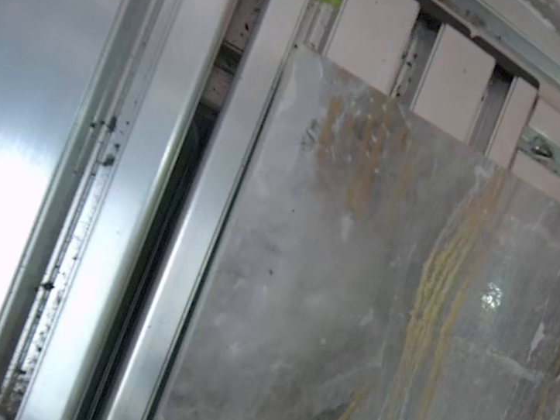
From the surface at (304,222) to the surface at (114,417) it is 6.4cm.
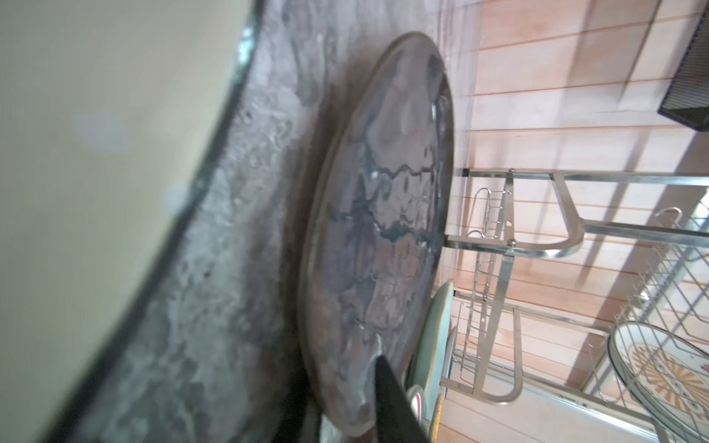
From the surface at (579,143) to the surface at (432,14) it is 48.7cm.
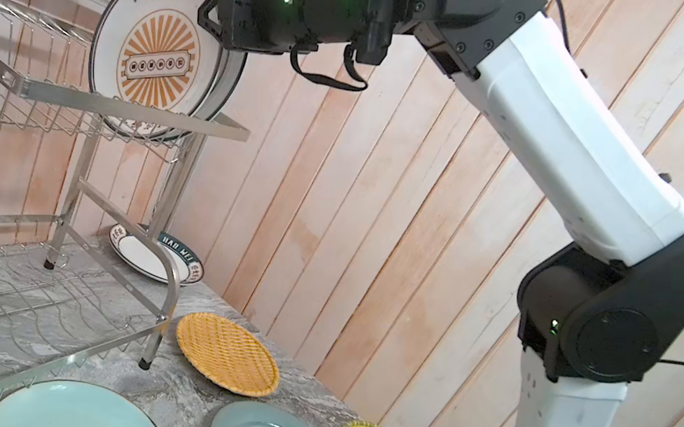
From the surface at (482,416) to the surface at (94,59) it is 76.5cm.
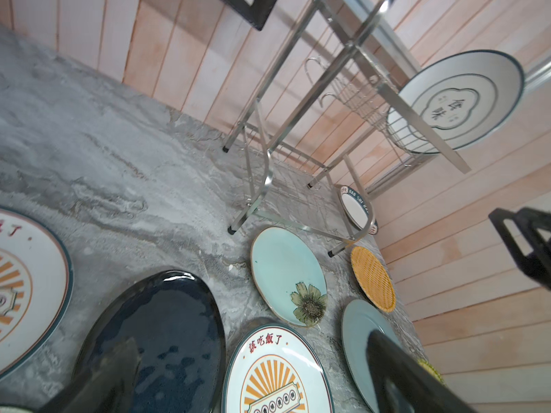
From the surface at (465,62) to the surface at (306,318) it is 52.5cm.
